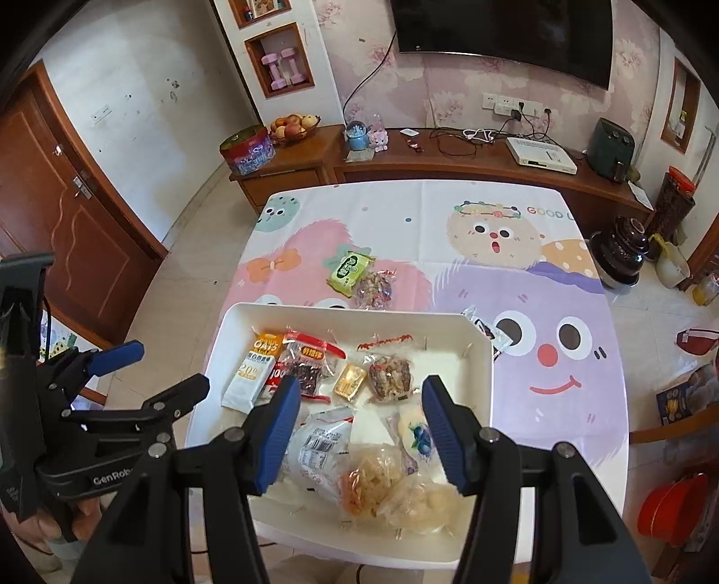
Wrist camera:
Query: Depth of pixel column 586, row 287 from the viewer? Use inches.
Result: 13.0 inches.
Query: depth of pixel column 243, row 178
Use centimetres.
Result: 108.6 centimetres.
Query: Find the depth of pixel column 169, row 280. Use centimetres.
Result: 154.3 centimetres.
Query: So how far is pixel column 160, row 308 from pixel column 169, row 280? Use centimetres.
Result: 22.0 centimetres.
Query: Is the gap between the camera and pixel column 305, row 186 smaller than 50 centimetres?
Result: Nope.
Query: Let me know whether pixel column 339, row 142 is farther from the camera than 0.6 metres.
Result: Yep.
